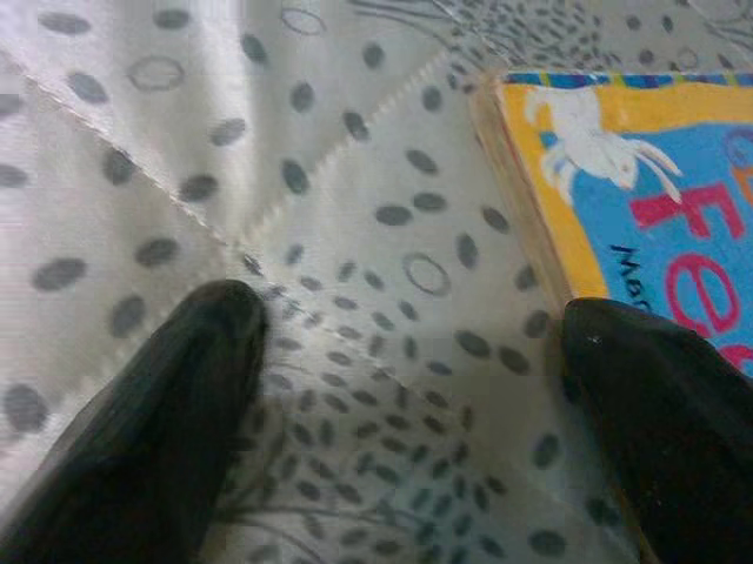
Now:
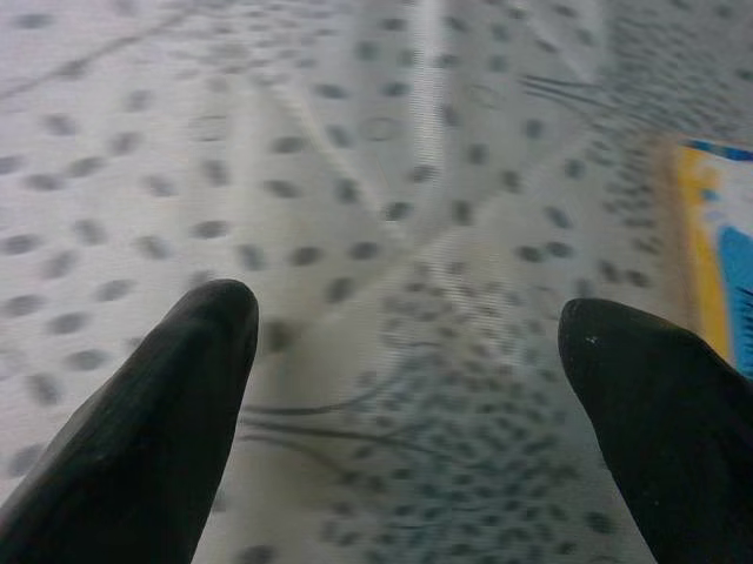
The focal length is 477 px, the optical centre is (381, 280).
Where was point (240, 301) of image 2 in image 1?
on the gripper
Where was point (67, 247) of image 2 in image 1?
out of view
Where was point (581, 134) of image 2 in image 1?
[433, 57]
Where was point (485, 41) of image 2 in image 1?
out of view
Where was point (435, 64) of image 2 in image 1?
out of view
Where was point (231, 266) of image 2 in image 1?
out of view
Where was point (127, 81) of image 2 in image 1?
out of view
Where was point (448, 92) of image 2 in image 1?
[250, 18]
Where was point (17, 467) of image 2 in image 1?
out of view
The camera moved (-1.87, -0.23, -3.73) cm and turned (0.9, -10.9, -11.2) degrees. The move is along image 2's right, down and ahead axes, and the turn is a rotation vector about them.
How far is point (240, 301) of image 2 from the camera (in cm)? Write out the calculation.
In image 1: it moves with the camera, so can't triangulate
Estimated depth ≈ 9.0 cm
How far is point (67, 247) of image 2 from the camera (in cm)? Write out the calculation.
In image 1: out of view, so can't triangulate
Estimated depth ≈ 12.0 cm
